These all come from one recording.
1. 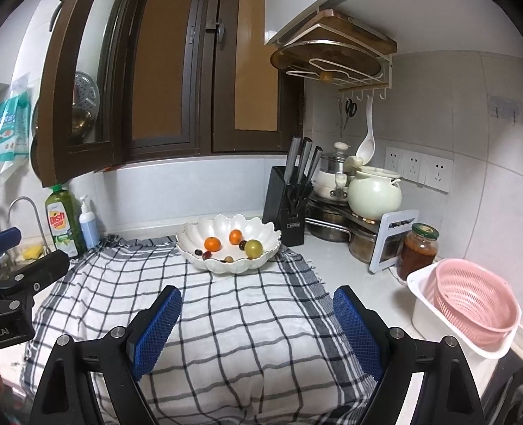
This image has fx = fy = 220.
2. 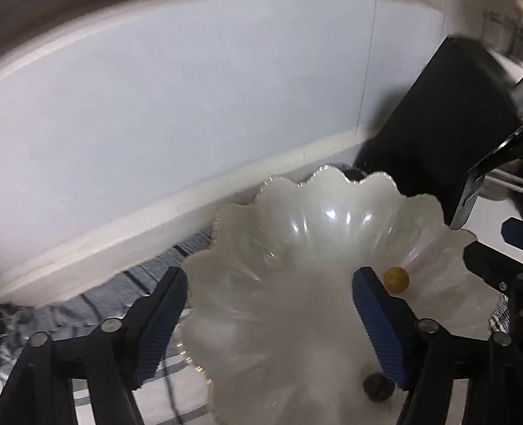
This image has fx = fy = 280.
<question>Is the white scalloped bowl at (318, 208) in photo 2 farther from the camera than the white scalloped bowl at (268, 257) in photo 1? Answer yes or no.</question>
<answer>no</answer>
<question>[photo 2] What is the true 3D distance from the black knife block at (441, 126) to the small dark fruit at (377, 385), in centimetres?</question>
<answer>24.8 centimeters</answer>
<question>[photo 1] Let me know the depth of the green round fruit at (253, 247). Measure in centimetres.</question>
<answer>56.1 centimeters</answer>
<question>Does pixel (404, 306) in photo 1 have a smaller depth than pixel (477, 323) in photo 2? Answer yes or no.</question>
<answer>no</answer>
